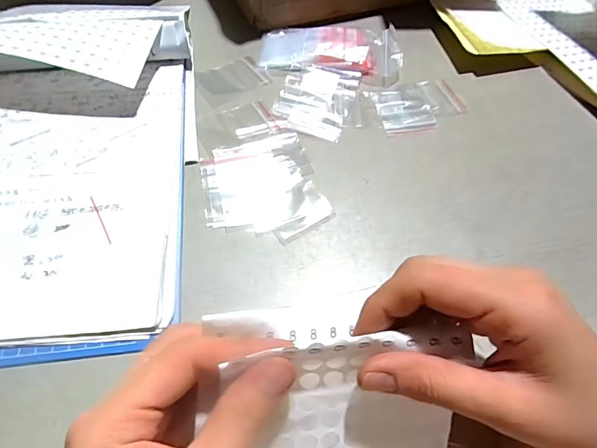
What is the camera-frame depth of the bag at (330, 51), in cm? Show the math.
Opposite edges: (261, 45), (402, 59)
Real size across the line of sight ~ 14.8 cm
Size in pixels = sqrt((402 - 261)**2 + (59 - 45)**2) = 142 px
Focal length ~ 410 px
Depth = focal length * real size / size in pixels = 410 * 14.8 / 142 = 42.7 cm
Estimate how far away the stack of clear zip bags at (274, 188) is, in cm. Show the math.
Opposite edges: (203, 211), (334, 211)
Real size across the line of sight ~ 10.5 cm
Size in pixels = 334 - 203 = 131 px
Depth = focal length * real size / size in pixels = 410 * 10.5 / 131 = 32.9 cm
